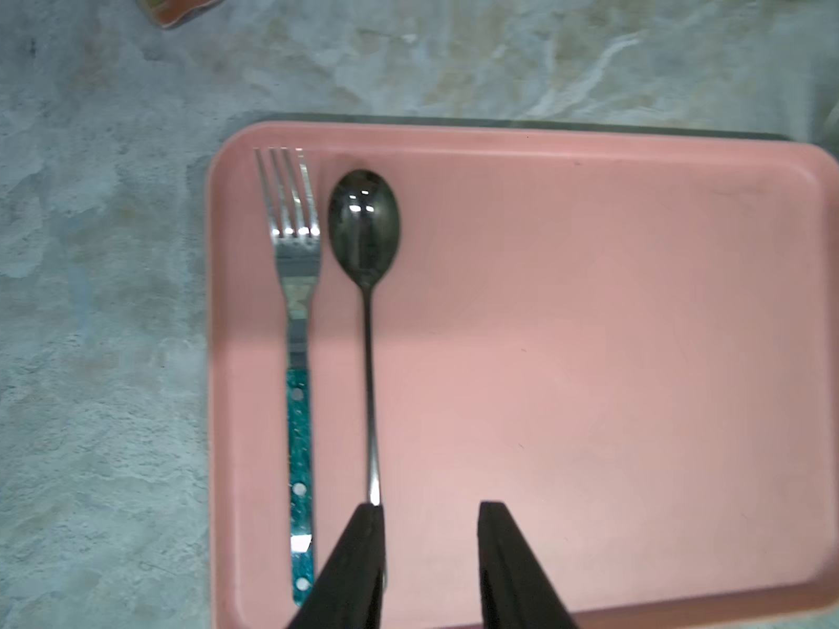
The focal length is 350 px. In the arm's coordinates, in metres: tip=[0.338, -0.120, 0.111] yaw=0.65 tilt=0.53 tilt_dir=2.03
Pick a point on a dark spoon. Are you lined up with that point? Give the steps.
Dark spoon: pixel (364, 218)
Going straight down, the gripper lands at: (413, 423)
Error right in the image ≈ -0.025 m
Error up in the image ≈ 0.101 m
Image right, in the arm's axes = (cos(yaw), sin(yaw)) = (cos(0.65), sin(0.65)) = (0.796, 0.605)
Image up, in the arm's axes = (-sin(yaw), cos(yaw)) = (-0.605, 0.796)
Move = error right * image right + error up * image up = -0.025 * (0.796, 0.605) + 0.101 * (-0.605, 0.796) = (-0.081, 0.065) m
Goal = tip + move = (0.338, -0.120) + (-0.081, 0.065) = (0.257, -0.055) m
Length of the move = sqrt((-0.081)^2 + 0.065^2) = 0.104 m
Lined up (within 0.02 m)? 0.104 >= 0.02, so no
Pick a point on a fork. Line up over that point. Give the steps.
Fork: pixel (293, 304)
Going straight down, the gripper lands at: (413, 423)
Error right in the image ≈ -0.063 m
Error up in the image ≈ 0.061 m
Image right, in the arm's axes = (cos(yaw), sin(yaw)) = (cos(0.65), sin(0.65)) = (0.796, 0.605)
Image up, in the arm's axes = (-sin(yaw), cos(yaw)) = (-0.605, 0.796)
Move = error right * image right + error up * image up = -0.063 * (0.796, 0.605) + 0.061 * (-0.605, 0.796) = (-0.087, 0.010) m
Goal = tip + move = (0.338, -0.120) + (-0.087, 0.010) = (0.251, -0.110) m
Length of the move = sqrt((-0.087)^2 + 0.010^2) = 0.088 m
Lined up before the move (within 0.02 m)? 0.088 >= 0.02, so no
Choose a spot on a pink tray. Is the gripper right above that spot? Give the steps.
Pink tray: pixel (642, 381)
Going straight down, the gripper lands at: (413, 423)
Error right in the image ≈ 0.139 m
Error up in the image ≈ 0.019 m
Image right, in the arm's axes = (cos(yaw), sin(yaw)) = (cos(0.65), sin(0.65)) = (0.796, 0.605)
Image up, in the arm's axes = (-sin(yaw), cos(yaw)) = (-0.605, 0.796)
Move = error right * image right + error up * image up = 0.139 * (0.796, 0.605) + 0.019 * (-0.605, 0.796) = (0.099, 0.099) m
Goal = tip + move = (0.338, -0.120) + (0.099, 0.099) = (0.437, -0.021) m
Length of the move = sqrt(0.099^2 + 0.099^2) = 0.140 m
Lined up (within 0.02 m)? 0.140 >= 0.02, so no
